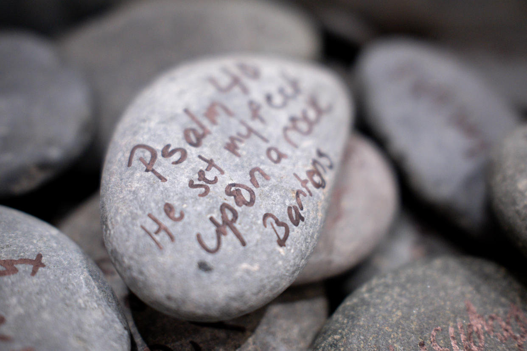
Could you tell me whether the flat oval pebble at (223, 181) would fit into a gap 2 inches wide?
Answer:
no
